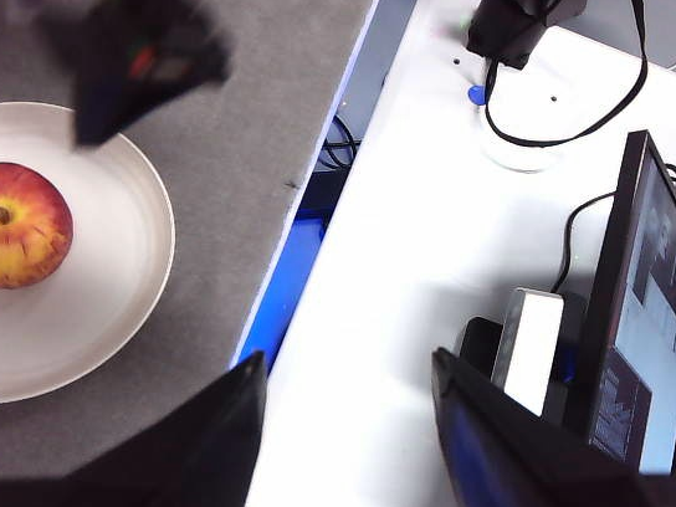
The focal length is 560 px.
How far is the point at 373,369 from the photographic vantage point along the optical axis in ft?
1.302

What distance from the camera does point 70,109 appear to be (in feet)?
1.276

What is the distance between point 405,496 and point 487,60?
0.360 m

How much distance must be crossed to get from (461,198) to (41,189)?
296 mm

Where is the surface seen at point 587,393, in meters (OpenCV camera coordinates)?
(0.125, 0.070, 0.281)

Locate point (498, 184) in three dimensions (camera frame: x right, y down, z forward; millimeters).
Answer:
(131, -56, 459)

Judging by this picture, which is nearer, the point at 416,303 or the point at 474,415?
the point at 474,415

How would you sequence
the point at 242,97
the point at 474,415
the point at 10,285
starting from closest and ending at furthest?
1. the point at 474,415
2. the point at 10,285
3. the point at 242,97

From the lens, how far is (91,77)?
0.821ft

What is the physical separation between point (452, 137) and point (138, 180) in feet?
0.814

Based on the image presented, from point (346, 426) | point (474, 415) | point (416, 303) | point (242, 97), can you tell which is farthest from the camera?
point (242, 97)

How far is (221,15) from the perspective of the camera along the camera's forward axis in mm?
464

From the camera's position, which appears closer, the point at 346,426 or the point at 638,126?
the point at 346,426

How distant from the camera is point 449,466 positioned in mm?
117

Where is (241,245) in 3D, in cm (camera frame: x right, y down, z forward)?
(-6.9, -0.6, 40.6)

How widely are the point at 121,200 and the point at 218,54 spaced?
162 millimetres

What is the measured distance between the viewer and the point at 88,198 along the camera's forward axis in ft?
1.271

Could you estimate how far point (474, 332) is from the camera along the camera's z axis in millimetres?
409

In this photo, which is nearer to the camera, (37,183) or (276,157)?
(37,183)

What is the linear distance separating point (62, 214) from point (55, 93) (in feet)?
0.388

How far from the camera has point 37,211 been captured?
34.1 cm

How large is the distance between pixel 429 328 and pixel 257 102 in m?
0.219

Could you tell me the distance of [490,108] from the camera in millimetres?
477
